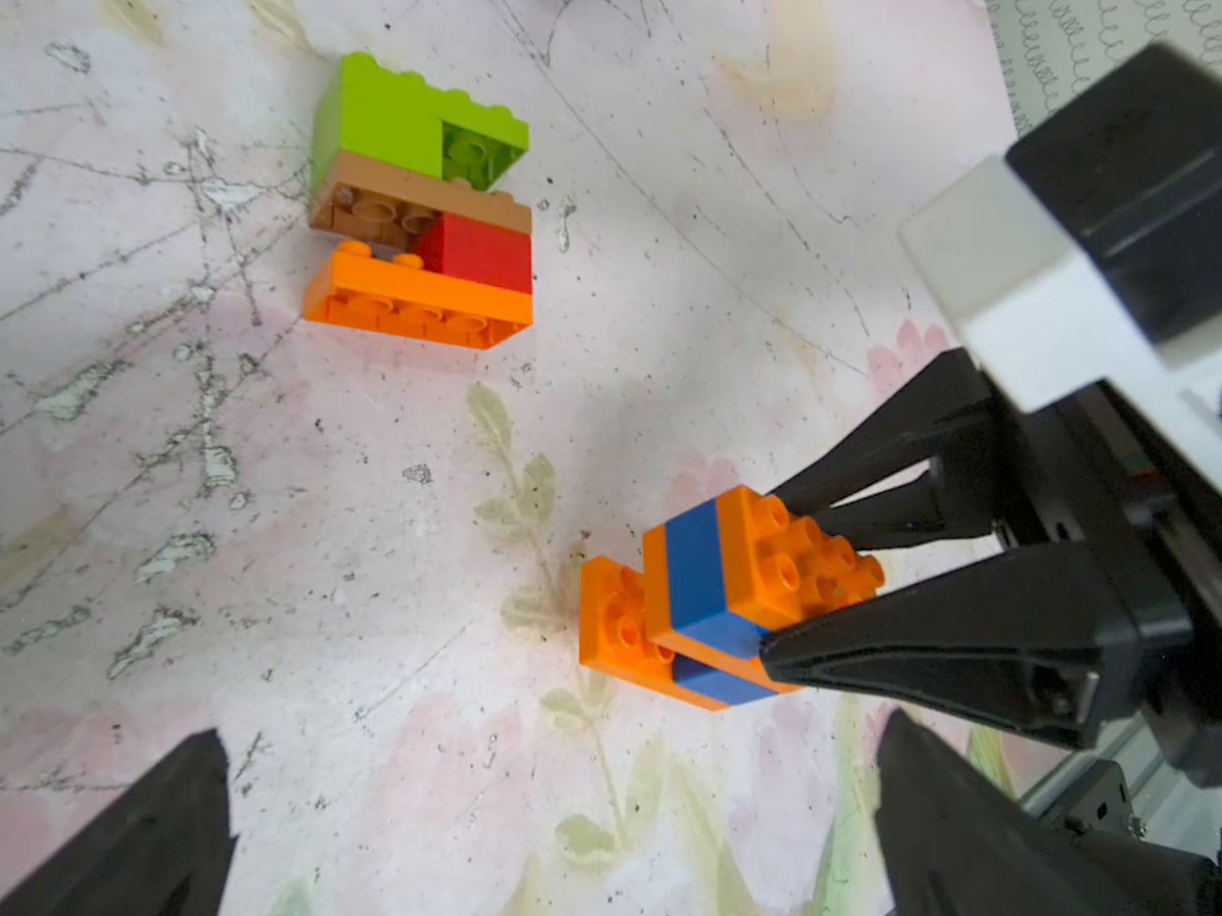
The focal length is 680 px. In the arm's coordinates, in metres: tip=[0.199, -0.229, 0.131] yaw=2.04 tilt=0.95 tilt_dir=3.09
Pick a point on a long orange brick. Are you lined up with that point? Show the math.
Long orange brick: pixel (611, 626)
Where the gripper would land, going straight down: (319, 698)
Gap right in the picture ≈ 0.077 m
Gap up in the picture ≈ 0.018 m
Picture right, in the arm's axes = (cos(yaw), sin(yaw)) = (cos(2.04), sin(2.04)) = (-0.452, 0.892)
Picture up, in the arm's axes = (-sin(yaw), cos(yaw)) = (-0.892, -0.452)
Move = gap right × picture right + gap up × picture up = 0.077 × (-0.452, 0.892) + 0.018 × (-0.892, -0.452) = (-0.051, 0.061) m
New position = tip + move = (0.199, -0.229) + (-0.051, 0.061) = (0.148, -0.168) m
Distance to move = √((-0.051)² + 0.061²) = 0.080 m
Lined up (within 0.02 m)? 0.080 ≥ 0.02, so no
